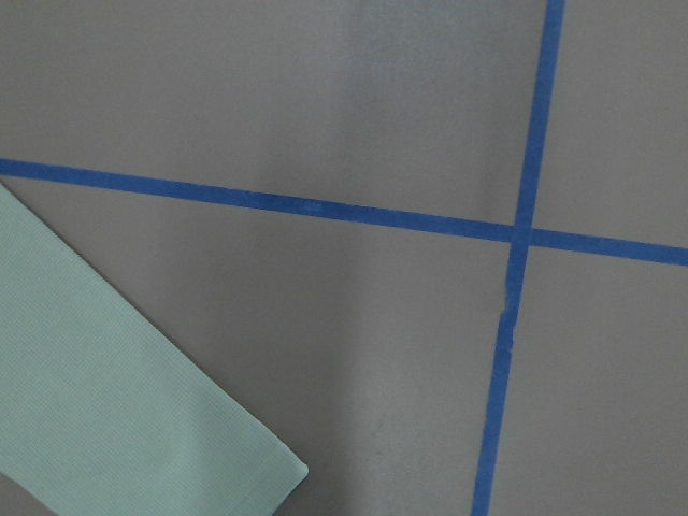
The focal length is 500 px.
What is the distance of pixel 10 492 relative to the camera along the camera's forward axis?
1.026 feet

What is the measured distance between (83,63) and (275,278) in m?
0.17

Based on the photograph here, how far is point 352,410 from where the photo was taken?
29.5cm

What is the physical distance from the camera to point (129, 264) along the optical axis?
30.1 cm

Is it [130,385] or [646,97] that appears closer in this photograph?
[646,97]

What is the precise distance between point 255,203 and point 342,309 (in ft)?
0.27

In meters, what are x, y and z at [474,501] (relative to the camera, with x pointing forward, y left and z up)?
(0.293, -0.076, -0.145)

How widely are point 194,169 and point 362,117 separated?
104 millimetres

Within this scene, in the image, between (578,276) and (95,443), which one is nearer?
(578,276)

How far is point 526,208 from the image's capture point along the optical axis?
28.4cm

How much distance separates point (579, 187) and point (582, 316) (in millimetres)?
74

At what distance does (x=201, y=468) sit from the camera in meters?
0.30

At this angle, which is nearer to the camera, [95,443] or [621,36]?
[621,36]

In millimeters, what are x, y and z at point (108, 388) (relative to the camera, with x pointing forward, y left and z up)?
(304, 145, -81)

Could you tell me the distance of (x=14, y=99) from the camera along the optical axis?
0.988 feet

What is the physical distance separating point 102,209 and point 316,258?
13.3cm

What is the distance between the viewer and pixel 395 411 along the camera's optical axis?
0.963 feet

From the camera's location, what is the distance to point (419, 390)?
292 millimetres

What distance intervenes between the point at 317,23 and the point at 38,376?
273 mm

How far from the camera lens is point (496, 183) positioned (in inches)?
11.21

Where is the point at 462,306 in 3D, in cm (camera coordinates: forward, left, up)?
(28.9, -6.8, -2.9)
